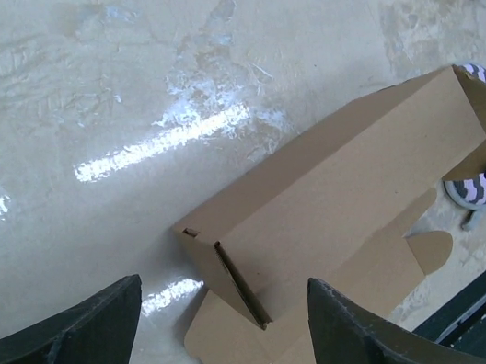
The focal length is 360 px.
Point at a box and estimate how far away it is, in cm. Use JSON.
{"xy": [327, 209], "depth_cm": 18.4}
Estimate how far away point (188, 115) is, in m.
0.260
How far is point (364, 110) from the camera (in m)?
0.236
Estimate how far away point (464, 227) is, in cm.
37.1
